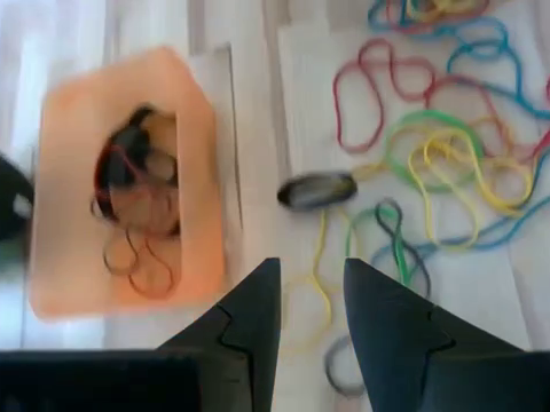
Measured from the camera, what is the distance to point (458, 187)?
24.1 centimetres

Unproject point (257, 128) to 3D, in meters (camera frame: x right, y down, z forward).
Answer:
(-0.014, -0.063, 0.303)

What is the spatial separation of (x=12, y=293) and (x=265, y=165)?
0.28 metres

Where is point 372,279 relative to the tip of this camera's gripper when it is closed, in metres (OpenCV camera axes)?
(0.012, -0.002, -0.021)

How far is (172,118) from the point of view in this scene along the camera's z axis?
331 millimetres

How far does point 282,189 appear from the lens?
0.26m

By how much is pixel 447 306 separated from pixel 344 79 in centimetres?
17.9

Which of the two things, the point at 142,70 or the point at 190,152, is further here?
the point at 142,70

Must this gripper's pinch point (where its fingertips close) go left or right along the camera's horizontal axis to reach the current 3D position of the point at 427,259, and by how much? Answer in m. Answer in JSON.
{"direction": "right", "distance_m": 0.088}

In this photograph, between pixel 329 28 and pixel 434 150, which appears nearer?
pixel 434 150

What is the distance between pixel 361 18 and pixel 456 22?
0.07 metres

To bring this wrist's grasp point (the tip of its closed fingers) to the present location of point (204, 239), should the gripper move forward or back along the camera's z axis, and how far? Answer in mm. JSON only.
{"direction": "forward", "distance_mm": 148}

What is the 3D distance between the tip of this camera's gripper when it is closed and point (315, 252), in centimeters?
15.5

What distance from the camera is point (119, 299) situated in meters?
0.31

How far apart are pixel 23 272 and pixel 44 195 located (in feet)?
0.40

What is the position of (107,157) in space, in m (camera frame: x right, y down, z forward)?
(-0.146, -0.042, 0.323)

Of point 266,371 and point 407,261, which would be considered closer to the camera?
point 266,371

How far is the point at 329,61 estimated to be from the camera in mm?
295

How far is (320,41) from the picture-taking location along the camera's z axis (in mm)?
302

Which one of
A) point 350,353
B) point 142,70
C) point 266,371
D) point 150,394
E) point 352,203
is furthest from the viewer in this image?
point 142,70

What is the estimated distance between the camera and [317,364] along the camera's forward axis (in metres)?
0.25

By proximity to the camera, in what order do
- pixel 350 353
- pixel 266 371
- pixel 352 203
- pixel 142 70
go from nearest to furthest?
pixel 266 371 → pixel 350 353 → pixel 352 203 → pixel 142 70

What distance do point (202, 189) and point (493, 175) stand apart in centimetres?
19.6

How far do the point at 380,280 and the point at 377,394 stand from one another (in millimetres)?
25

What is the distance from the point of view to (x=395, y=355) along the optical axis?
0.07 meters

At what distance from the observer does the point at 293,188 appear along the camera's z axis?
0.26 metres

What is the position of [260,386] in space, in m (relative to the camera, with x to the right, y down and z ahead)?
(-0.003, 0.033, 0.068)
